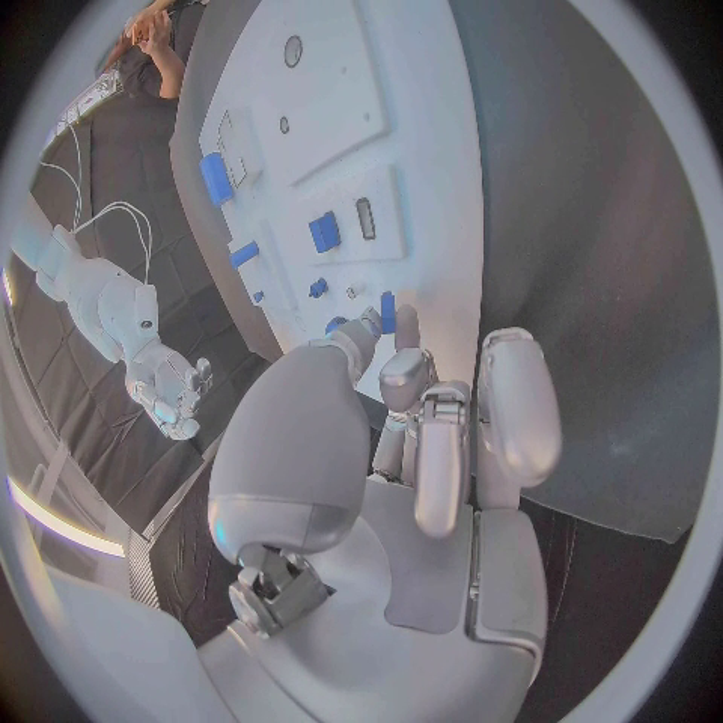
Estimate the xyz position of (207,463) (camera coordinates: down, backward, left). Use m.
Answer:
(0.548, -1.088, 1.084)

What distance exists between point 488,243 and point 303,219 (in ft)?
0.526

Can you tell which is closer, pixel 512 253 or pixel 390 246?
pixel 512 253

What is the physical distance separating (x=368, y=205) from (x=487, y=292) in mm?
95

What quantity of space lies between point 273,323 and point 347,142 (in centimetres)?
30.3

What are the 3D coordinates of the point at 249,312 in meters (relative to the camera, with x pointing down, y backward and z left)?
(-0.097, -0.436, 0.278)

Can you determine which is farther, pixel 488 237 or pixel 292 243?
pixel 292 243

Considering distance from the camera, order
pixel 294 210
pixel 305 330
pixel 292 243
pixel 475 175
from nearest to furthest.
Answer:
pixel 475 175, pixel 294 210, pixel 292 243, pixel 305 330

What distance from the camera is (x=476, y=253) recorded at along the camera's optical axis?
10.8 centimetres

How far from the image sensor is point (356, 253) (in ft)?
0.505

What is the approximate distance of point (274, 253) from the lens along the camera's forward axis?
8.90 inches

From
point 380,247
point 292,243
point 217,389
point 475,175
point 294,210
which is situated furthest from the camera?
point 217,389

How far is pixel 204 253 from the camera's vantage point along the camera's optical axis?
0.476 m

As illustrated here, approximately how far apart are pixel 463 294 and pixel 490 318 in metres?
0.025

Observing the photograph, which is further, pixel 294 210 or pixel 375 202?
pixel 294 210

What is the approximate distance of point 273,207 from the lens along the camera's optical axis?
190mm

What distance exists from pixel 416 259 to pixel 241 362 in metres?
1.305

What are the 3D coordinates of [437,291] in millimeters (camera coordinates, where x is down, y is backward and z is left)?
(-42, -140, -53)

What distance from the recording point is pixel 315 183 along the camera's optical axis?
0.474ft

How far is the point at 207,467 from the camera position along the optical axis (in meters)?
1.087

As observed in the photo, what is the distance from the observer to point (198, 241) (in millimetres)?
467

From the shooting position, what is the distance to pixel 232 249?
28.4cm
